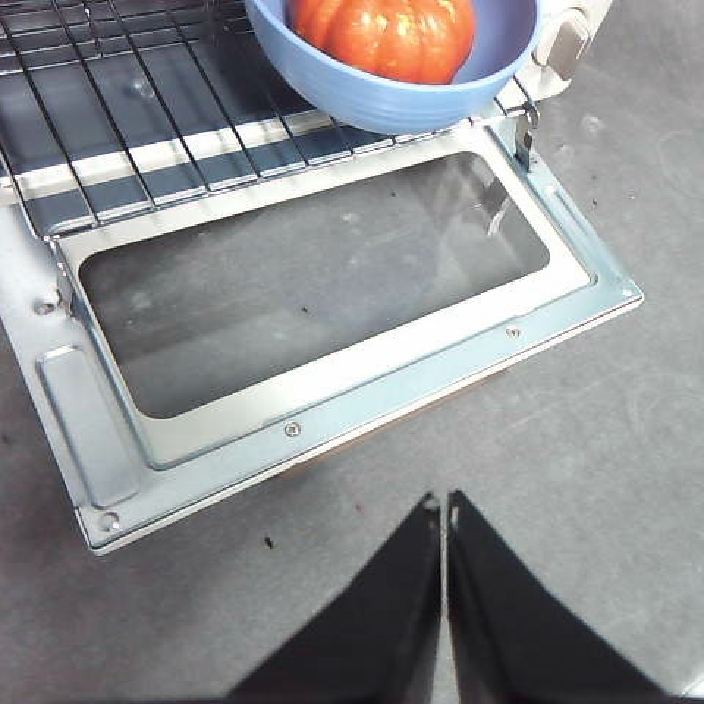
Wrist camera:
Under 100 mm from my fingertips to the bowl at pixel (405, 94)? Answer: no
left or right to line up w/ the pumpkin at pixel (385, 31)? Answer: left
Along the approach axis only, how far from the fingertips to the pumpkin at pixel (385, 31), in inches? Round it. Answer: approximately 9 in
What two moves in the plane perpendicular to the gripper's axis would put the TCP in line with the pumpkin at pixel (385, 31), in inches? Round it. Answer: 1 in left, 4 in up
